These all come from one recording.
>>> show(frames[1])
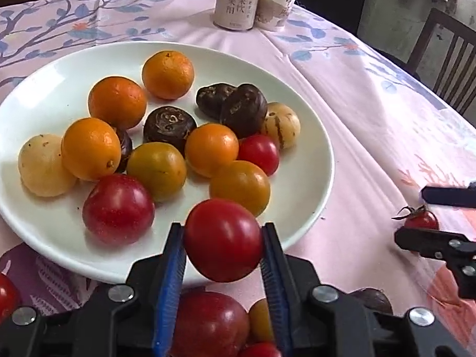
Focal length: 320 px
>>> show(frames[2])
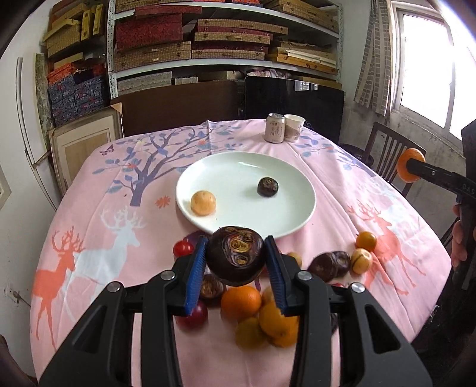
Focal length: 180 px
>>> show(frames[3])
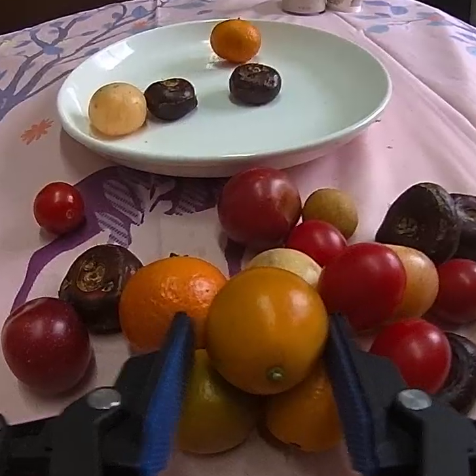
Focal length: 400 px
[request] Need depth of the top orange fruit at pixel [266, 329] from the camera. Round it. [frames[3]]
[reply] 10 cm, roughly.
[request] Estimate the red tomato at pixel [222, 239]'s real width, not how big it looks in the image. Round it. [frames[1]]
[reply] The red tomato at pixel [222, 239]: about 3 cm.
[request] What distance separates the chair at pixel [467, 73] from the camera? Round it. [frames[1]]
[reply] Roughly 72 cm.
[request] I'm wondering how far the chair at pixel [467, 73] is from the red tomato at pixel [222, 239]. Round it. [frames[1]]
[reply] About 99 cm, straight-line.
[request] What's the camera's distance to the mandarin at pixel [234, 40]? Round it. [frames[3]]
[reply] It's about 34 cm away.
